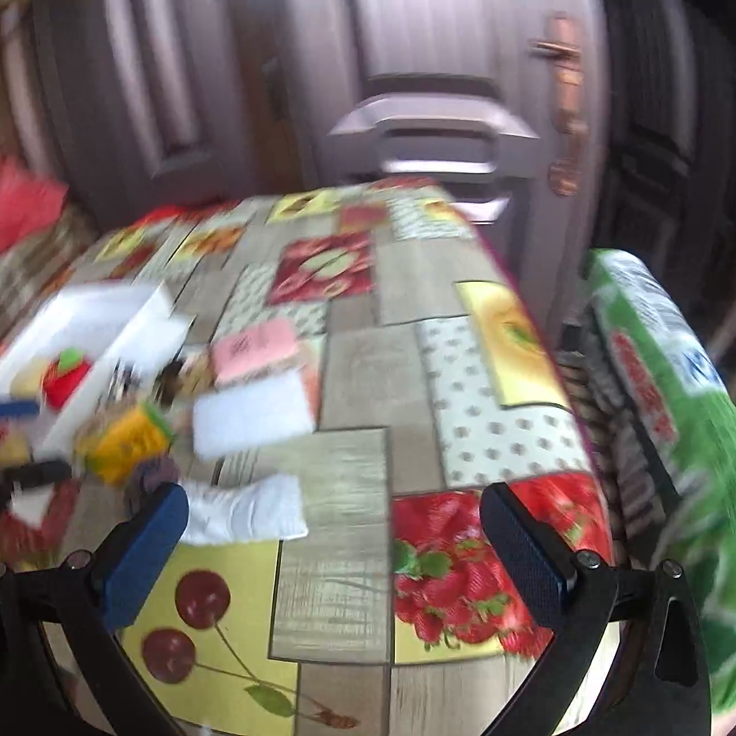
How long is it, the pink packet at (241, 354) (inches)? about 2.9 in
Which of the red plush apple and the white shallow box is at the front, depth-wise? the red plush apple
